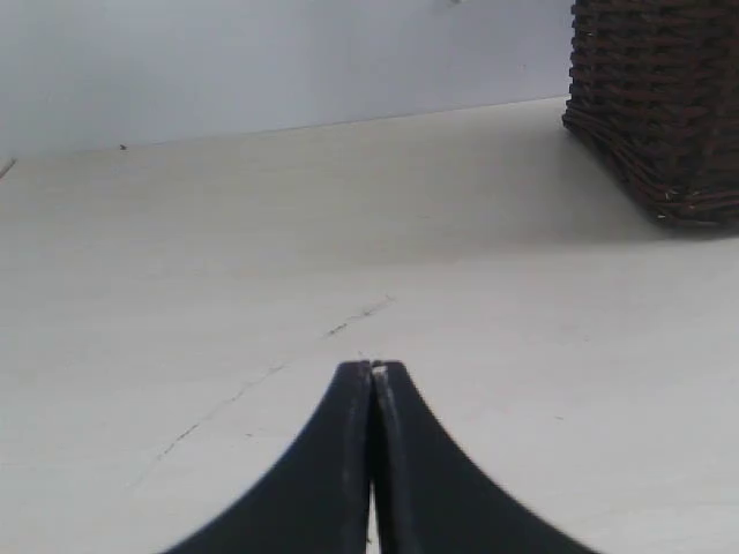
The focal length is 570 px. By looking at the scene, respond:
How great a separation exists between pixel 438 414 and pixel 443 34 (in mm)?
450

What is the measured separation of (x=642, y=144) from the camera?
0.435 meters

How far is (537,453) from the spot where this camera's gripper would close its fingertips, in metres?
0.202

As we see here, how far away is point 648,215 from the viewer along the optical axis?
45.5 cm

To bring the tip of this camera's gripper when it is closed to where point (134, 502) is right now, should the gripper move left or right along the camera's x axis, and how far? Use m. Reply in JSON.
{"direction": "left", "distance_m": 0.119}

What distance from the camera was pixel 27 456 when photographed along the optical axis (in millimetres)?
318

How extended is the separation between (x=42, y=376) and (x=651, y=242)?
0.433 meters

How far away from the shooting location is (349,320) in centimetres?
38.6

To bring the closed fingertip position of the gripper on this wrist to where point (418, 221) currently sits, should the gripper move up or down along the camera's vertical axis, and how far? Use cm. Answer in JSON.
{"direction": "up", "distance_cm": 5.8}

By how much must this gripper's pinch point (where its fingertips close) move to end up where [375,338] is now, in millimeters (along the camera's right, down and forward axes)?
(4, 25, 249)

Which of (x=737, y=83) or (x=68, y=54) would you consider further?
(x=68, y=54)

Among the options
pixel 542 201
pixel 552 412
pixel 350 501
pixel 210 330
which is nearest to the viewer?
pixel 350 501

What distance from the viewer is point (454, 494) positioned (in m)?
0.070

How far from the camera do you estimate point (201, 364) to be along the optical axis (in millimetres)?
365

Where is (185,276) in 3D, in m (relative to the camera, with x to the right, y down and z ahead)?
(-0.143, 0.020, 0.446)

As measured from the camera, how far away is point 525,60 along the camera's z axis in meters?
0.645

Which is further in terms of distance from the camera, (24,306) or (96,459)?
(24,306)

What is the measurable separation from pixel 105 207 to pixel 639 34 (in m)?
0.484

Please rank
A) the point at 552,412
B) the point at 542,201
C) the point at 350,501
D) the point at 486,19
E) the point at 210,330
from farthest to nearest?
the point at 486,19 > the point at 542,201 > the point at 210,330 > the point at 552,412 > the point at 350,501

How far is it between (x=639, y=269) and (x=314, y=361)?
23.5cm

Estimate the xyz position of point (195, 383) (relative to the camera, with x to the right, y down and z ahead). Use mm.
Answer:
(-106, 81, 351)

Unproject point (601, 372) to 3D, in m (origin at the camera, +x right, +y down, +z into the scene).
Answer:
(0.134, 0.069, 0.329)

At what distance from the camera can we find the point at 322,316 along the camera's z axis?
1.281ft

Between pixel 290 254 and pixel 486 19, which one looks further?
pixel 486 19

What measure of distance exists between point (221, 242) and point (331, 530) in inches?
17.28

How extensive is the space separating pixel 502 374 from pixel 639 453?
79 millimetres

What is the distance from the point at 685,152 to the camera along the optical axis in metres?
0.396
